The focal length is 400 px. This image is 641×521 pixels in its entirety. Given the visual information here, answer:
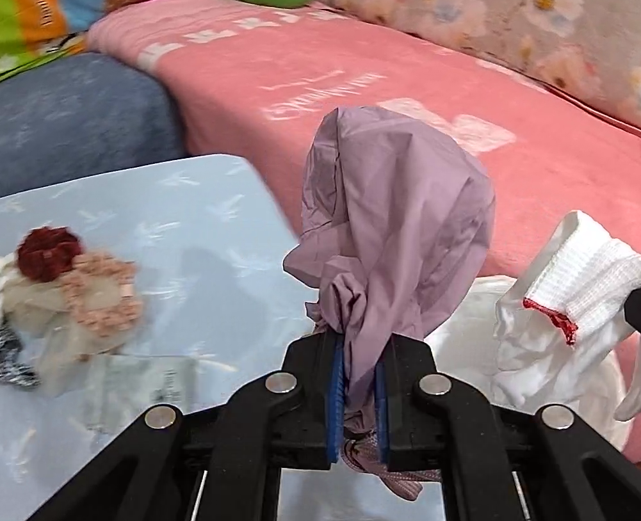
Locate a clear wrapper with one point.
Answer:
[143, 384]

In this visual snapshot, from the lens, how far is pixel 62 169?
584 mm

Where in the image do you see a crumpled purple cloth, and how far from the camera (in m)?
[396, 230], 0.105 m

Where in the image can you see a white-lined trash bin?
(473, 320)

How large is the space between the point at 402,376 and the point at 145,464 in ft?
0.18

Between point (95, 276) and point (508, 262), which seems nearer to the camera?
point (95, 276)

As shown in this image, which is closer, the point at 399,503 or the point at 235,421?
the point at 235,421

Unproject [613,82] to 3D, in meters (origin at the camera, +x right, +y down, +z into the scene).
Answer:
(0.700, -0.409, 0.679)

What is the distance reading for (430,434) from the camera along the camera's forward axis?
7.0 cm

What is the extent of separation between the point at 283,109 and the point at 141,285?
0.34 meters

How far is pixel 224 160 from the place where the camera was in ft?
1.76

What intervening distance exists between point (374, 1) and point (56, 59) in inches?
36.60

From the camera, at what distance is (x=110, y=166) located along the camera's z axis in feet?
2.21

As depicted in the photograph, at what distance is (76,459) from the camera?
9.71 inches

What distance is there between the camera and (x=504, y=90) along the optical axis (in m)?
0.75

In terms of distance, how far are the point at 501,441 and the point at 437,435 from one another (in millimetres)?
13

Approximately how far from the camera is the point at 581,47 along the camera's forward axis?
2.240 feet

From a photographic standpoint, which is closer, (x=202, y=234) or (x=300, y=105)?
(x=202, y=234)

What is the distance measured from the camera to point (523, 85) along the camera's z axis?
2.591 ft

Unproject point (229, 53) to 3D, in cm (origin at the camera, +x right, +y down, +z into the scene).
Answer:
(-19.2, -40.5, 69.6)
